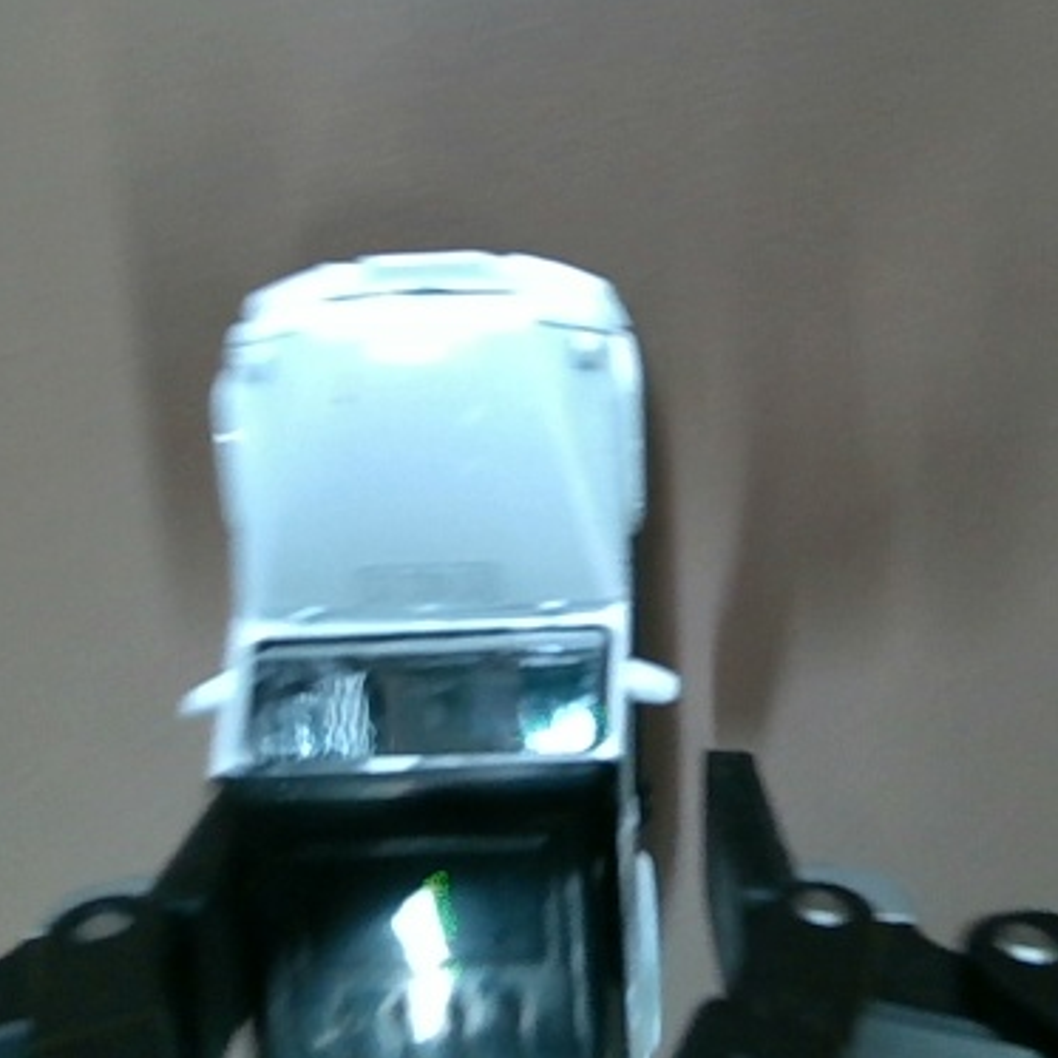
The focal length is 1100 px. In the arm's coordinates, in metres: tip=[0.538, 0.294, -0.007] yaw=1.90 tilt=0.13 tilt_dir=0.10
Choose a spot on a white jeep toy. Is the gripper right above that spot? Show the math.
White jeep toy: at (426, 469)
Spot straight below the gripper: (503, 792)
Gap right in the image: about -0.003 m
Gap up in the image: about 0.061 m
Image right, in the arm's axes = (cos(yaw), sin(yaw)) = (cos(1.90), sin(1.90)) = (-0.323, 0.946)
Image up, in the arm's axes = (-sin(yaw), cos(yaw)) = (-0.946, -0.323)
Move = gap right * image right + gap up * image up = -0.003 * (-0.323, 0.946) + 0.061 * (-0.946, -0.323) = (-0.057, -0.023) m
New position = tip + move = (0.538, 0.294) + (-0.057, -0.023) = (0.481, 0.271) m
Length of the move = sqrt((-0.057)^2 + (-0.023)^2) = 0.061 m
Lined up (within 0.02 m)? 0.061 >= 0.02, so no
